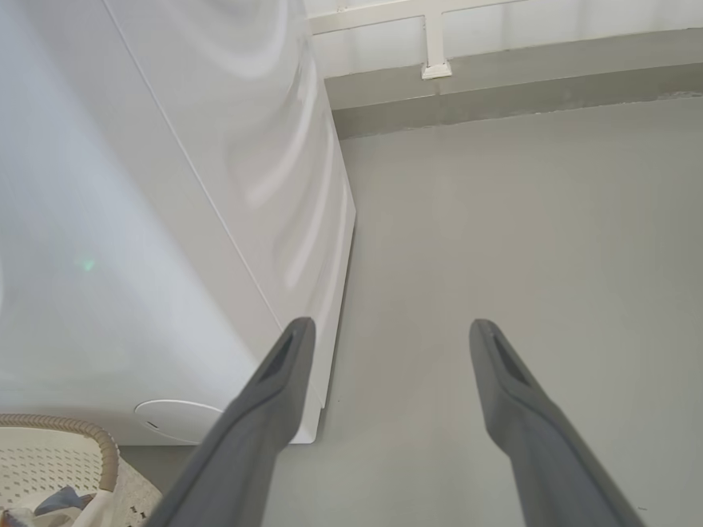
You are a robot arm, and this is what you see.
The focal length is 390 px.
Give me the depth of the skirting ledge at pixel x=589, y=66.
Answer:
30.2 in.
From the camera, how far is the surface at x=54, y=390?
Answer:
13.8 in.
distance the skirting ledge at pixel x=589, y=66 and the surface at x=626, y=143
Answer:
8.6 in.
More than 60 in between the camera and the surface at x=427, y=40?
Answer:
No.
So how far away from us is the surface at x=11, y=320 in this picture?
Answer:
10.9 in.
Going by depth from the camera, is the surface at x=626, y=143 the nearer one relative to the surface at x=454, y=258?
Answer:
No.
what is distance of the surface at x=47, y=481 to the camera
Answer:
16.6 in.
